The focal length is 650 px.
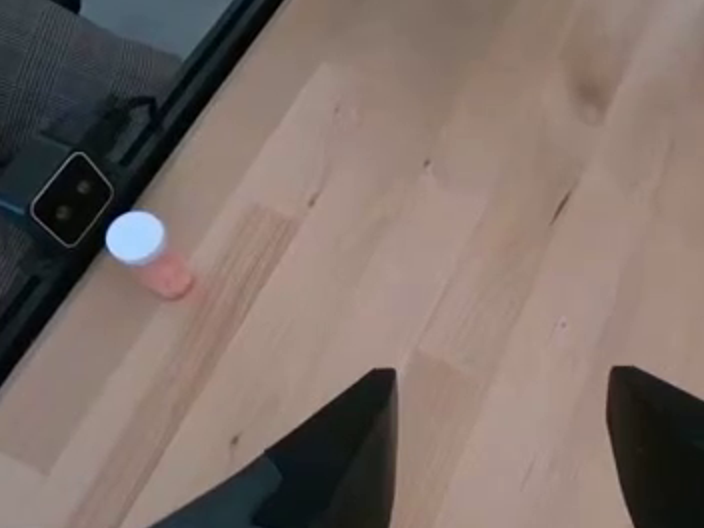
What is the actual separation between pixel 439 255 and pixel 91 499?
22.5cm

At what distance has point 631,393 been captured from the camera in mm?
95

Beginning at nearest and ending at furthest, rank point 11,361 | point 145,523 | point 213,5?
point 145,523, point 11,361, point 213,5

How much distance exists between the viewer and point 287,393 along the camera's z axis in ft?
1.18

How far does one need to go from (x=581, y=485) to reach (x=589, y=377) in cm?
6.0

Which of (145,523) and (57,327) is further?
(57,327)

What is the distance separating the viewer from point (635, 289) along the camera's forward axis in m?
0.37

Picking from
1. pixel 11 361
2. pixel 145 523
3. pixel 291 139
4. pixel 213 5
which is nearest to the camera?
pixel 145 523

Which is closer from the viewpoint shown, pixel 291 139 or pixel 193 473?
pixel 193 473

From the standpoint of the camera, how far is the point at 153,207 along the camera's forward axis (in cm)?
41.4

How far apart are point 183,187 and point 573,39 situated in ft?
0.93

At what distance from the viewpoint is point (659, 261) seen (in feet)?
1.23

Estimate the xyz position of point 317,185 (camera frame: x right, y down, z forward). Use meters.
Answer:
(-0.020, -0.049, 0.412)

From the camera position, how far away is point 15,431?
36.6cm

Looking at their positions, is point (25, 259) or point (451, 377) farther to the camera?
point (25, 259)

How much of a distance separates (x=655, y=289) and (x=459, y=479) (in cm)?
16.3

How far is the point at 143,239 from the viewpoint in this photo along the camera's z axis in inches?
13.15

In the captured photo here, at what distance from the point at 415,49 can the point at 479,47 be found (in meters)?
0.04

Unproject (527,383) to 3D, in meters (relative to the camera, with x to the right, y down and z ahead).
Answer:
(0.098, 0.067, 0.350)

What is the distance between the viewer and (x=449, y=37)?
0.45 metres

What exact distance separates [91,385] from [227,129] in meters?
0.17

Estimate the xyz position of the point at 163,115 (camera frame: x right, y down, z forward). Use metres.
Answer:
(-0.115, -0.093, 0.433)

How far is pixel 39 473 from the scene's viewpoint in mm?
355
